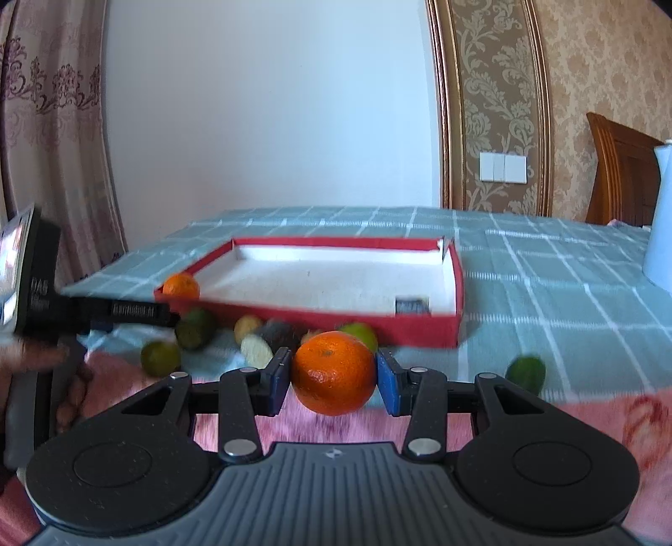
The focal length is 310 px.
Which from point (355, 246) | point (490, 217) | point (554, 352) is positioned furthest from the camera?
point (490, 217)

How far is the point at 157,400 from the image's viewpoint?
0.076 meters

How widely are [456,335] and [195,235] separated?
0.602 metres

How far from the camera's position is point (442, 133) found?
80.2 centimetres

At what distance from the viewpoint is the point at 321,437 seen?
16.1cm

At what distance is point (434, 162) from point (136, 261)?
2.808 ft

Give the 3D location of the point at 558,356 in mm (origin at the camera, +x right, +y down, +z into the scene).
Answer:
(191, 65, 211)

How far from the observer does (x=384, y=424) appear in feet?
0.546

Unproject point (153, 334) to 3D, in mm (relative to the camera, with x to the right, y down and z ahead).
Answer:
(-189, 57, 290)

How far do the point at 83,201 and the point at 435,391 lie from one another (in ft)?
4.133

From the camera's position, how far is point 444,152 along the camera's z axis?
2.695 feet

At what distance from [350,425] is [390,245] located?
28.1cm

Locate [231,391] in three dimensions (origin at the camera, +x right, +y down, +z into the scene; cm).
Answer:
(-2.8, 3.1, 8.0)

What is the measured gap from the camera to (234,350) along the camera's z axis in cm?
26.4

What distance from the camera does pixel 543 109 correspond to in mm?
736

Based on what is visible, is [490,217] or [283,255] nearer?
[283,255]

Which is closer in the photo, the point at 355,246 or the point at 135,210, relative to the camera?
the point at 355,246

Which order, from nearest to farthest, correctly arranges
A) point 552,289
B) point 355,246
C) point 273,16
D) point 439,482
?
point 439,482
point 552,289
point 355,246
point 273,16

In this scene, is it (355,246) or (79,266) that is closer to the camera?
(355,246)

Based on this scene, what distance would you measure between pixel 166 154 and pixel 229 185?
28.3 centimetres

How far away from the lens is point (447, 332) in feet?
0.771

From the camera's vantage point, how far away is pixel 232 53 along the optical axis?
0.817m

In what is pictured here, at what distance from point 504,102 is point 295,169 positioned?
0.711 m
